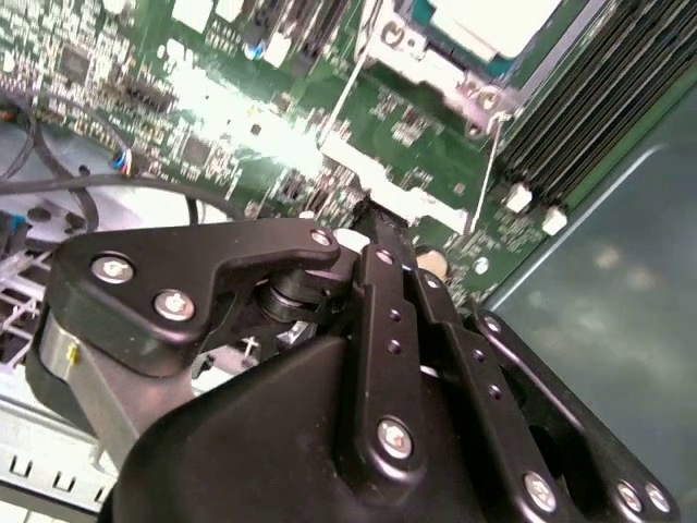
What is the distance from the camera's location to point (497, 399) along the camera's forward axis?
86 millimetres

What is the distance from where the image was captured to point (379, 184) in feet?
0.648

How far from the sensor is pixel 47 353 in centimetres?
7.7

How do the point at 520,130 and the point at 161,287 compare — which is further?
the point at 520,130

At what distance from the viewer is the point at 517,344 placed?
120 millimetres

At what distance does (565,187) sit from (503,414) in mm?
146

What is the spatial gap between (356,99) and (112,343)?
0.480 feet

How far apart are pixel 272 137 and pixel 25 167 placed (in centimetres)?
11.6

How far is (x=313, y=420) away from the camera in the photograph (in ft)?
0.231

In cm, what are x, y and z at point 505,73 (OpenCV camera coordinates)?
(6.3, -7.3, 17.0)

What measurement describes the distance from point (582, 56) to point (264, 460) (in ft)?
0.611

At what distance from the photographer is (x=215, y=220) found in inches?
9.13

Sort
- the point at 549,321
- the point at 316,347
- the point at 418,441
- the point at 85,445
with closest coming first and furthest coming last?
the point at 418,441
the point at 316,347
the point at 85,445
the point at 549,321

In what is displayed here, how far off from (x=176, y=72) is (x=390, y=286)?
138 mm

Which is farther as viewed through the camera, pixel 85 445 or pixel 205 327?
pixel 85 445

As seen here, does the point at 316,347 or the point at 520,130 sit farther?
the point at 520,130

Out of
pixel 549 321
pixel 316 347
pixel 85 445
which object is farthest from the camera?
pixel 549 321

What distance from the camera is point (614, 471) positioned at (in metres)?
0.086

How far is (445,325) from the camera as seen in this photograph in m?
0.105

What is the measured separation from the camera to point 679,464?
11.05 inches

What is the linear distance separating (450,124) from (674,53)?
89mm

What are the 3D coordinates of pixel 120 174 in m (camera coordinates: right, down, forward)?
(-0.103, -0.038, 0.194)

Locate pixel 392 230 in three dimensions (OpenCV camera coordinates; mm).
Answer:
(16, -10, 154)
